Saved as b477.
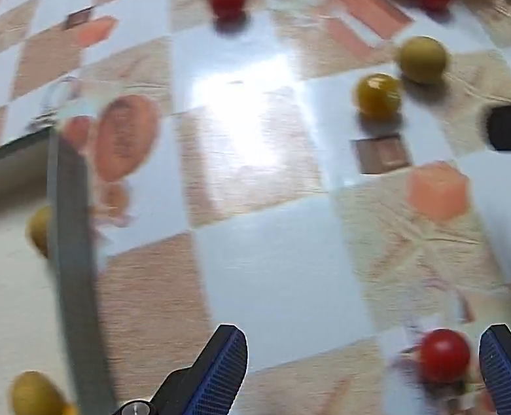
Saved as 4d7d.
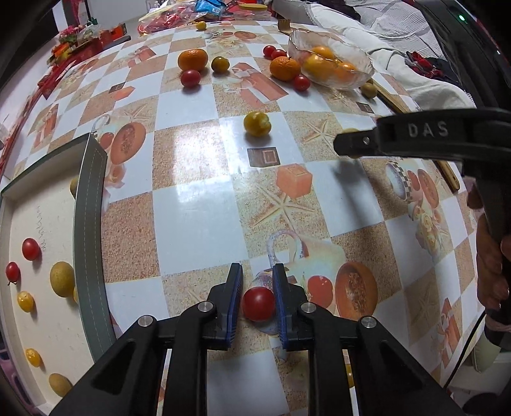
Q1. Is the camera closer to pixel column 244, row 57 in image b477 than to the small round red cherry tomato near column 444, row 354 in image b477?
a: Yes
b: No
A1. b: No

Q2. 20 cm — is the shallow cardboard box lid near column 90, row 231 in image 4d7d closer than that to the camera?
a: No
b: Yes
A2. b: Yes

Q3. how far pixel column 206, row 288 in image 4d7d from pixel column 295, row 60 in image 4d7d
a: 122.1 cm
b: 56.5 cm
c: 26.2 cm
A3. c: 26.2 cm

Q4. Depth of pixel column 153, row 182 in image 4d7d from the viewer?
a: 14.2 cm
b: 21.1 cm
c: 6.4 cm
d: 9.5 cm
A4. a: 14.2 cm

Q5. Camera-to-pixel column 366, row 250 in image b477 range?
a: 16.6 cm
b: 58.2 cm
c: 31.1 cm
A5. a: 16.6 cm

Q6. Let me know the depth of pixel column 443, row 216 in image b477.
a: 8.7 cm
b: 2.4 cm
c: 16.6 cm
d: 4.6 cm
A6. c: 16.6 cm

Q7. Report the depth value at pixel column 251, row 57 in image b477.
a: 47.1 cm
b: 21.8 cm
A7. b: 21.8 cm

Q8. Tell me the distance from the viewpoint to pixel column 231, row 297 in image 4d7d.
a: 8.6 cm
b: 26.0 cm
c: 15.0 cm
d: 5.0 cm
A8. a: 8.6 cm

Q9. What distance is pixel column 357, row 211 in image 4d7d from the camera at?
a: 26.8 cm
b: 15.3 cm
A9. b: 15.3 cm

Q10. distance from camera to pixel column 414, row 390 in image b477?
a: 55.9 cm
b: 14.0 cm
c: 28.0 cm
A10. b: 14.0 cm

